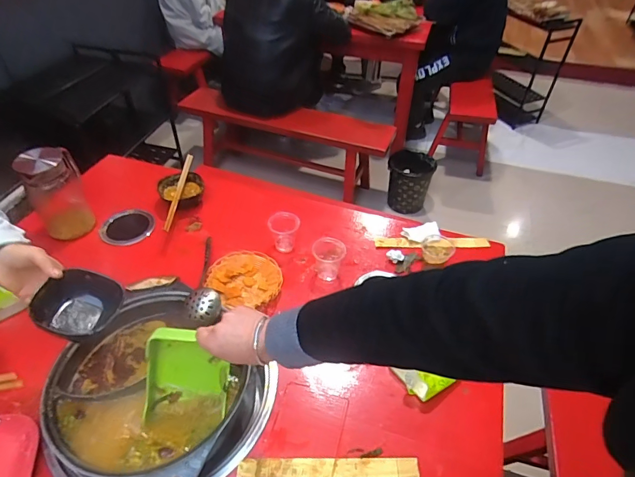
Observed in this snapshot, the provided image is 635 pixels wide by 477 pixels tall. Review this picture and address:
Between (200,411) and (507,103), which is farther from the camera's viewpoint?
(507,103)

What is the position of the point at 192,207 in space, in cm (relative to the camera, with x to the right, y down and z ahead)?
(-29.5, -7.4, 97.8)

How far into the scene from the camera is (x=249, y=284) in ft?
2.712

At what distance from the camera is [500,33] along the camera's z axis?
2.199m

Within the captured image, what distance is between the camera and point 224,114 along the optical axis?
77.07 inches

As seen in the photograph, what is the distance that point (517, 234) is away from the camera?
205.2cm

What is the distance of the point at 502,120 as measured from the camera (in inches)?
97.90

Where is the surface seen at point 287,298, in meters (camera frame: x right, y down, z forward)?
(-0.060, 0.121, 0.827)

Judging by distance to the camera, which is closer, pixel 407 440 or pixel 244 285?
pixel 407 440

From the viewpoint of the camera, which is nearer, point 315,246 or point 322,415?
point 322,415

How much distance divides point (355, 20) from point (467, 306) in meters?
1.905

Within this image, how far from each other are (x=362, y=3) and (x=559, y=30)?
1.102m

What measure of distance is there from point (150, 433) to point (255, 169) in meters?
1.726

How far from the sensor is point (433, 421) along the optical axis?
64.7cm

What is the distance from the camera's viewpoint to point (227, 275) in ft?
2.742

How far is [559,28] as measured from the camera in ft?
7.055

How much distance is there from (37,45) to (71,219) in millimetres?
1278

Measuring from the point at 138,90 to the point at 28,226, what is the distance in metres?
1.359

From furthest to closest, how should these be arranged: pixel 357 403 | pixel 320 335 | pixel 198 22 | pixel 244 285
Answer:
pixel 198 22, pixel 244 285, pixel 357 403, pixel 320 335

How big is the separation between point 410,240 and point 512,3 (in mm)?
2175

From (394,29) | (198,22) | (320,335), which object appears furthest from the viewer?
(198,22)

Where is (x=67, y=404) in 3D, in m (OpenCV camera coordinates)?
(-0.369, 0.244, 0.609)

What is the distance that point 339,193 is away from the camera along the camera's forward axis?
2.236 m
